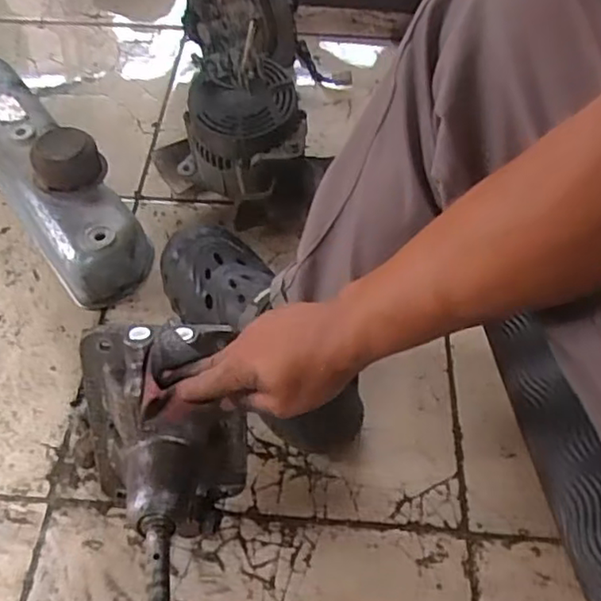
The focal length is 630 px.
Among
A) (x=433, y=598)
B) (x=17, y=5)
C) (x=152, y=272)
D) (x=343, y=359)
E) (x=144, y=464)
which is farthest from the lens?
(x=17, y=5)

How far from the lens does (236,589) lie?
588mm

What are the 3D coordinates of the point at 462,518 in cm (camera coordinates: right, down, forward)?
(15.6, 20.9, 62.7)

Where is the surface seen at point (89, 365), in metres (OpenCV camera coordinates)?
(-0.174, 0.053, 0.519)

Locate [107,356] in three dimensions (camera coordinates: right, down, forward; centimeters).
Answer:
(-15.7, 4.5, 51.2)

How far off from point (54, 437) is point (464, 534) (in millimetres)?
420

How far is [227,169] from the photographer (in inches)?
29.18

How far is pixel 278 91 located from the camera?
2.365 feet

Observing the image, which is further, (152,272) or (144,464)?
(152,272)

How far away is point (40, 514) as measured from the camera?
61.5 centimetres

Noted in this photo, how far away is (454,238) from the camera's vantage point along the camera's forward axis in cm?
34.3

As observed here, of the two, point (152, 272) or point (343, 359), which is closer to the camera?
point (343, 359)

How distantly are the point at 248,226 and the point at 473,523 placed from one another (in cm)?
42.2

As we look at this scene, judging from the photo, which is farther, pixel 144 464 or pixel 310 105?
pixel 310 105

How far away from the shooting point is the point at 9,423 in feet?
2.172

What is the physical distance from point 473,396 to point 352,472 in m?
0.158

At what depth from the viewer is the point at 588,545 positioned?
47.6cm

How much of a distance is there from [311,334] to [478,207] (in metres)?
0.139

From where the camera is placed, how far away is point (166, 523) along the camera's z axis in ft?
1.564

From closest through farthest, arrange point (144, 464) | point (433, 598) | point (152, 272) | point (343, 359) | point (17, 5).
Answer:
1. point (343, 359)
2. point (144, 464)
3. point (433, 598)
4. point (152, 272)
5. point (17, 5)

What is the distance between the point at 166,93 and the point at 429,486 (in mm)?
684

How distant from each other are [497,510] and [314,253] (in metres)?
0.318

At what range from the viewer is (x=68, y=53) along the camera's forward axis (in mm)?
1034
